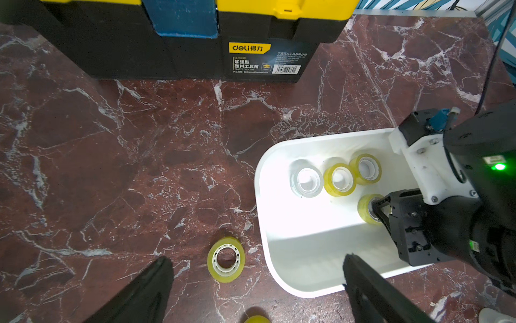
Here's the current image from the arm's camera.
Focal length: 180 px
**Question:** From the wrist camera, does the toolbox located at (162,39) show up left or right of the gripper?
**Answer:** left

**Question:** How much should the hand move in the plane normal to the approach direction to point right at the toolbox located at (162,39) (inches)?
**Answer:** 4.4 to the left and 4.4 up

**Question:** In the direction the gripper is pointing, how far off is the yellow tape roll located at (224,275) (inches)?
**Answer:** 3.2

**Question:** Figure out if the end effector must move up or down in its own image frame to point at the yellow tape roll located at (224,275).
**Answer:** down

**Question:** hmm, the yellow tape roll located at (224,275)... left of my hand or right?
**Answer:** left

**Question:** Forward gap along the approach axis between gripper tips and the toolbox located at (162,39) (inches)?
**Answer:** 7.3

